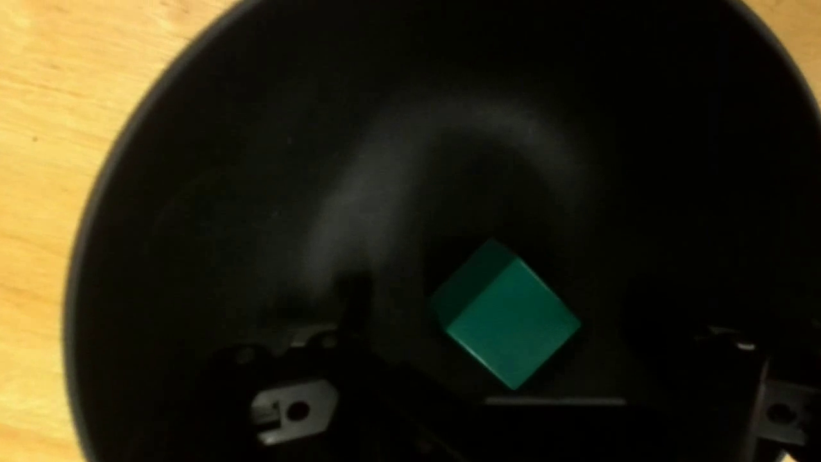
Measured across, the blue block comes to 4 centimetres.
Along the camera's viewing axis, the blue block is 14 centimetres out.
